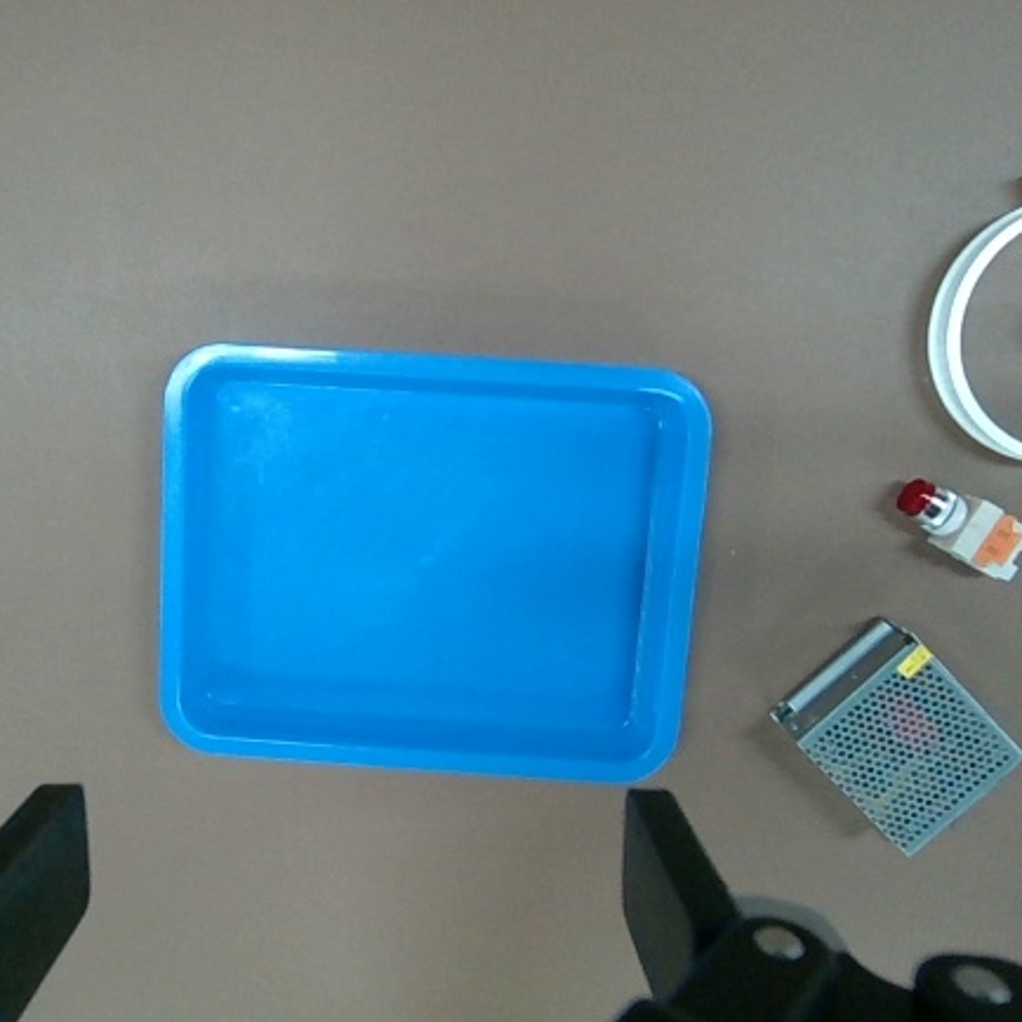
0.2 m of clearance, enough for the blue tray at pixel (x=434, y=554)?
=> no
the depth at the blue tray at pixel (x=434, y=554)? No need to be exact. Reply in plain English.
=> Looking through the camera, the blue tray at pixel (x=434, y=554) is about 60 cm away.
